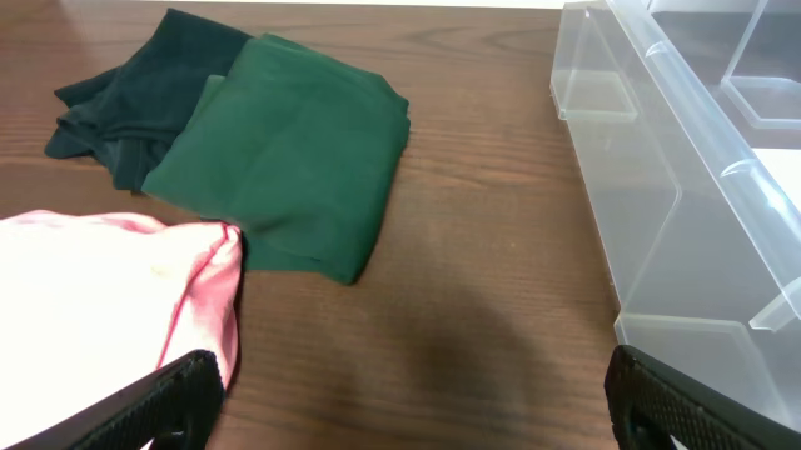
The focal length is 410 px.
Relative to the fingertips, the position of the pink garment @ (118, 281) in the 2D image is higher.
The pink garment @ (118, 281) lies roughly 177 mm from the fingertips.
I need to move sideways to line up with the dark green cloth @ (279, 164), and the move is 72 mm left.
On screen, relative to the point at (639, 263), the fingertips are lower.
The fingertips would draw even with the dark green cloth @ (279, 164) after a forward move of 159 mm.
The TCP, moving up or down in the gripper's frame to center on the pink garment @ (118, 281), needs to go 41 mm down.
